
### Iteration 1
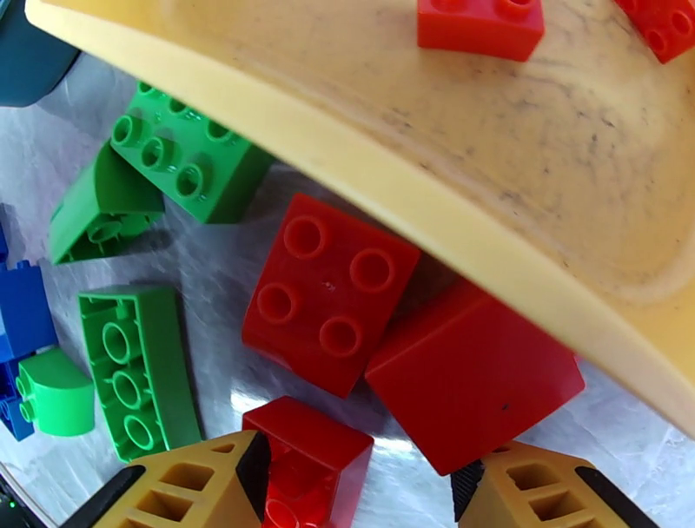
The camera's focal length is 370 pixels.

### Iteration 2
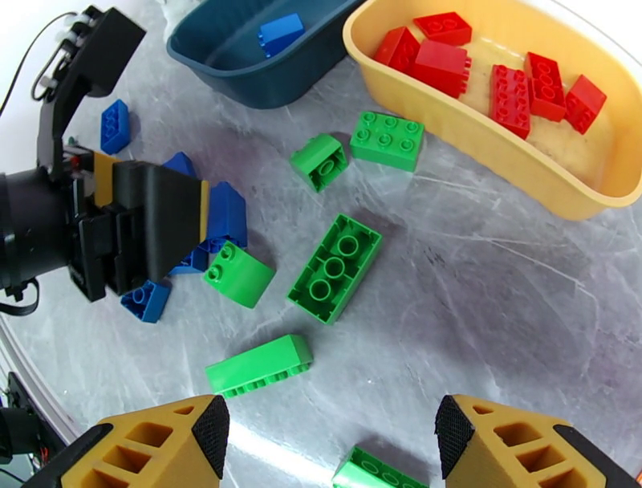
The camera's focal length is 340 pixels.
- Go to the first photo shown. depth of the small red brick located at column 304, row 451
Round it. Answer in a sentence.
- The image puts the small red brick located at column 304, row 451 at a depth of 3 inches.
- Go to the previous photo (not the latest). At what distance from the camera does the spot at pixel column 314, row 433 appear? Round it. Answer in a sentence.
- The estimated depth of the spot at pixel column 314, row 433 from the camera is 4 inches.
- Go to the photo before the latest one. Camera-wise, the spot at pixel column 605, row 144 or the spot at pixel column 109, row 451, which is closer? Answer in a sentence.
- Between the spot at pixel column 109, row 451 and the spot at pixel column 605, row 144, the nearer to the camera turns out to be the spot at pixel column 605, row 144.
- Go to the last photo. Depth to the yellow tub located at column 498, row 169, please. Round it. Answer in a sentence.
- The yellow tub located at column 498, row 169 sits 8 inches from the camera.
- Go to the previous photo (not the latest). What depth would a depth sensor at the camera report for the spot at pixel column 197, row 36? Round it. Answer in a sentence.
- Seen from the camera, the spot at pixel column 197, row 36 lies at a depth of 4 inches.
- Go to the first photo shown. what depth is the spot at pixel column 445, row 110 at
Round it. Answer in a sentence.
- The z-distance from the camera to the spot at pixel column 445, row 110 is 3 inches.
